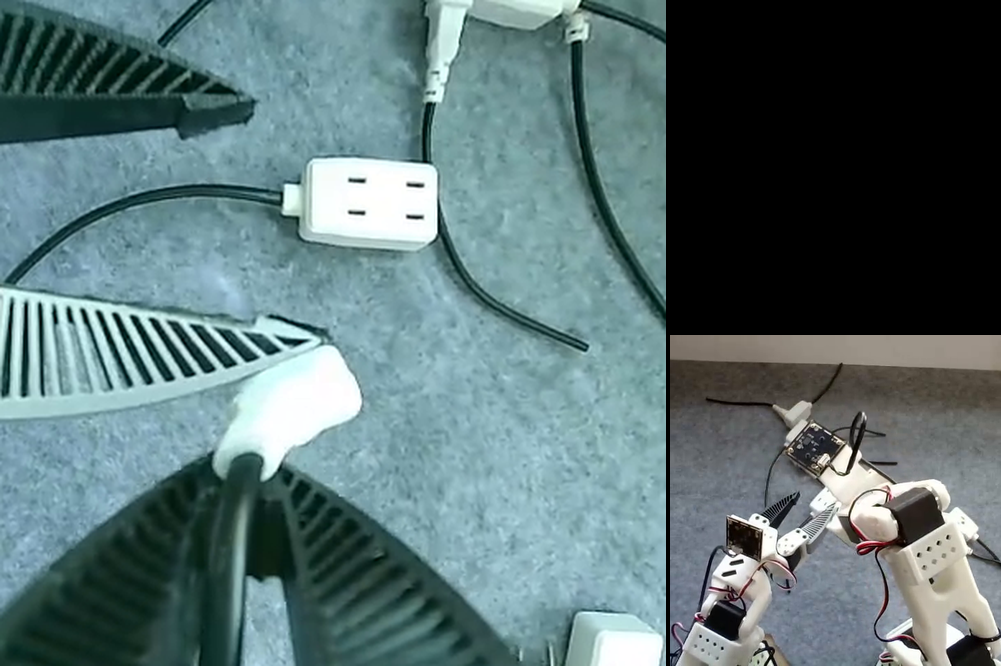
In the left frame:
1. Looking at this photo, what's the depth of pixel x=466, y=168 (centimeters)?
Approximately 29.9 centimeters
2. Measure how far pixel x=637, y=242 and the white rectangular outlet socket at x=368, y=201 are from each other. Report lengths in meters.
Approximately 0.123 meters
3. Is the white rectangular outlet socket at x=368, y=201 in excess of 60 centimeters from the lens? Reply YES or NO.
NO
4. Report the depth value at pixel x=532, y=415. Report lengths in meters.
Approximately 0.304 meters
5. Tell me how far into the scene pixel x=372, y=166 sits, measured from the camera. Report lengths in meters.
Approximately 0.270 meters
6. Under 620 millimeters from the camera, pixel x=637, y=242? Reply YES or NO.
YES
